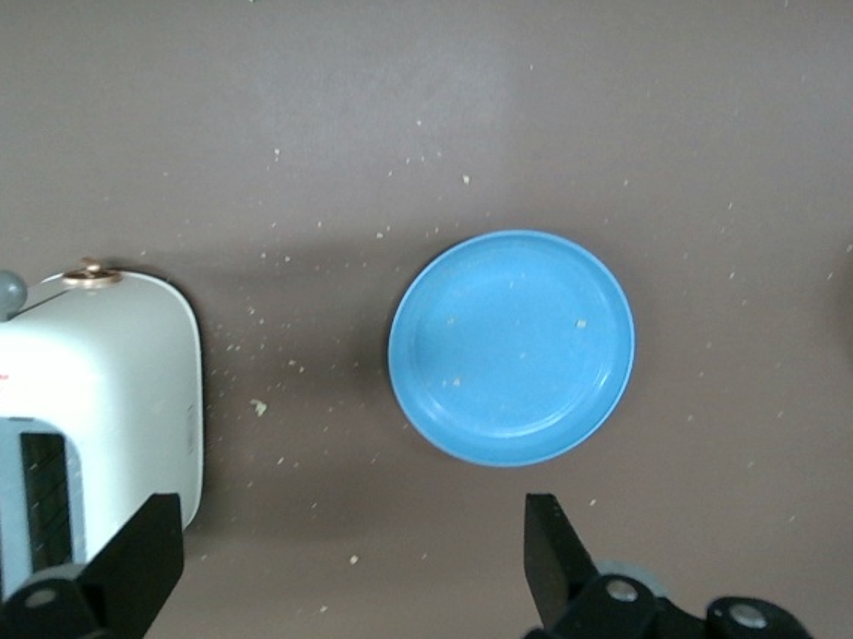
What's the along-axis gap between the gripper tips and the blue plate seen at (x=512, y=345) (centimeters)? A rough figure will do. Leave out the unit. 32
Is 50 centimeters more than the distance from the fingertips to the toaster? Yes
In this picture, the blue plate is left of the gripper or right? right
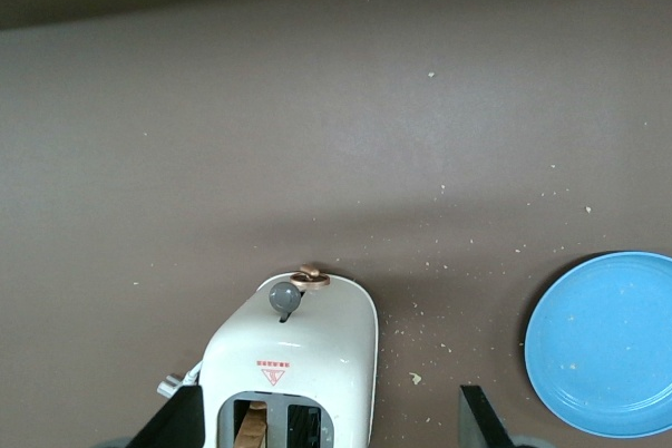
What's the along-axis gap between the gripper tips and the blue plate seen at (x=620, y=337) (centimeters)? A rough figure will do. Leave out the unit. 28
Is 6 centimeters more than the distance from the fingertips to the toaster? No
In this picture, the blue plate is left of the gripper or right? right
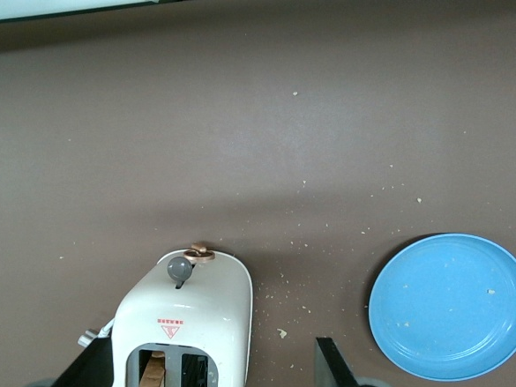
What's the along-axis gap between the gripper tips and the blue plate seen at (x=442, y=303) (centimeters)? A rough figure will do. Leave out the unit. 28
In this picture, the blue plate is left of the gripper or right? right
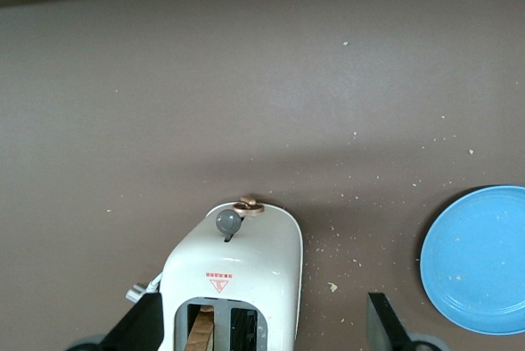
What's the along-axis gap between the gripper tips and the blue plate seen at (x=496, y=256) (centimeters)? A rough figure will do. Leave out the unit. 28
In this picture, the blue plate is left of the gripper or right? right
